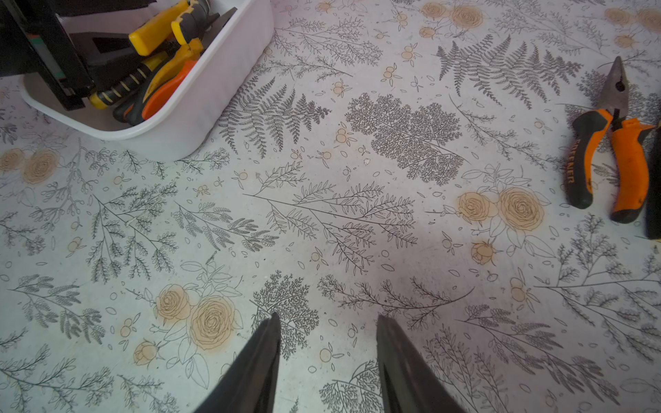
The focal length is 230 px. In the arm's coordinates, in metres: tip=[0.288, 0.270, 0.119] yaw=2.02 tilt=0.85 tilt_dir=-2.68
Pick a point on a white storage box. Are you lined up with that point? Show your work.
White storage box: pixel (166, 138)
Spot straight below the gripper: (328, 320)
Error right in the picture ~ -0.147 m
Error up in the picture ~ 0.141 m
Picture right, in the arm's axes = (cos(yaw), sin(yaw)) = (cos(2.02), sin(2.02)) = (-0.434, 0.901)
Picture up, in the arm's axes = (-sin(yaw), cos(yaw)) = (-0.901, -0.434)
Move = error right * picture right + error up * picture up = -0.147 * (-0.434, 0.901) + 0.141 * (-0.901, -0.434) = (-0.063, -0.194) m
New position = tip + move = (0.288, 0.270) + (-0.063, -0.194) = (0.225, 0.076) m
Length of the move = sqrt((-0.063)**2 + (-0.194)**2) = 0.204 m
Lined up (within 0.02 m)? 0.204 >= 0.02, so no
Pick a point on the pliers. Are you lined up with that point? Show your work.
Pliers: pixel (590, 125)
Spot straight below the gripper: (328, 320)
Error right in the picture ~ 0.243 m
Error up in the picture ~ 0.154 m
Picture right, in the arm's axes = (cos(yaw), sin(yaw)) = (cos(2.02), sin(2.02)) = (-0.434, 0.901)
Picture up, in the arm's axes = (-sin(yaw), cos(yaw)) = (-0.901, -0.434)
Move = error right * picture right + error up * picture up = 0.243 * (-0.434, 0.901) + 0.154 * (-0.901, -0.434) = (-0.244, 0.152) m
New position = tip + move = (0.288, 0.270) + (-0.244, 0.152) = (0.044, 0.422) m
Length of the move = sqrt((-0.244)**2 + 0.152**2) = 0.287 m
Lined up (within 0.02 m)? 0.287 >= 0.02, so no
